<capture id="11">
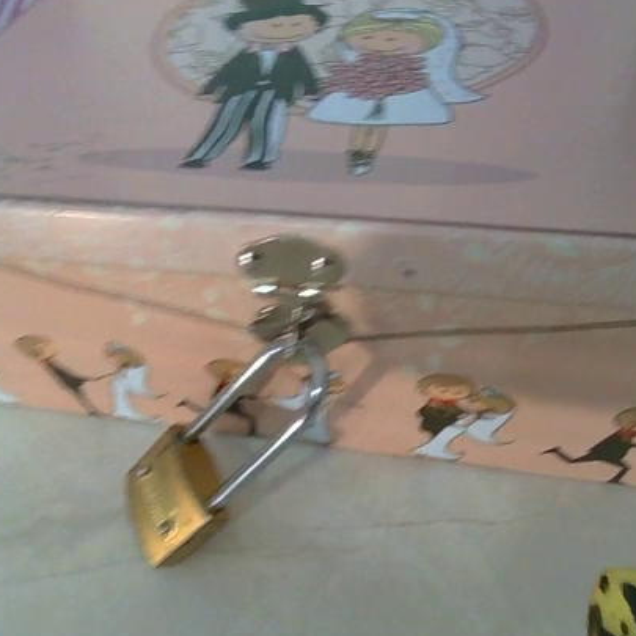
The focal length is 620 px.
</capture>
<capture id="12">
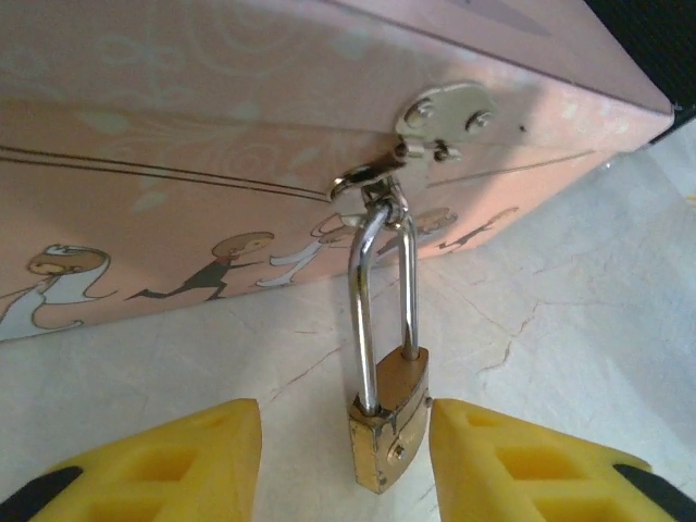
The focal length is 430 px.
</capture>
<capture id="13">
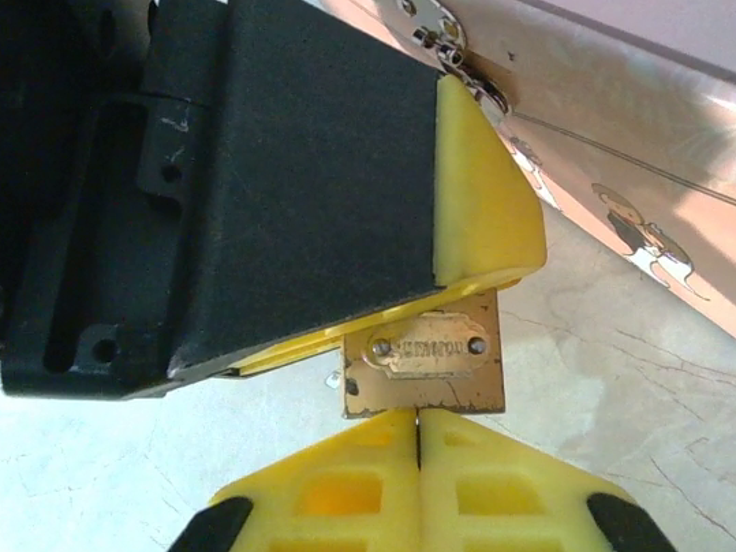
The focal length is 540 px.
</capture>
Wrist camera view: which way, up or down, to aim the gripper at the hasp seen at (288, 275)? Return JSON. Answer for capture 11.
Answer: {"value": "up"}
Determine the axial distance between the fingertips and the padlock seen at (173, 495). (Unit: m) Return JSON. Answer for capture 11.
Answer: {"value_m": 0.061}
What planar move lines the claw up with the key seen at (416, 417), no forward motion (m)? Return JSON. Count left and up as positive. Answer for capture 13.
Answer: {"left_m": 0.000, "up_m": 0.008}
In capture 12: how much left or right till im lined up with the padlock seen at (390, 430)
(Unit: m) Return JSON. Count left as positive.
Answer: {"left_m": -0.010}
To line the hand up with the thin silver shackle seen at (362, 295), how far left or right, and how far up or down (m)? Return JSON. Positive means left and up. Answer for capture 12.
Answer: {"left_m": -0.004, "up_m": 0.027}
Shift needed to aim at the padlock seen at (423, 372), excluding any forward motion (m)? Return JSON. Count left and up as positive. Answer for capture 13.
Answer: {"left_m": -0.001, "up_m": 0.012}
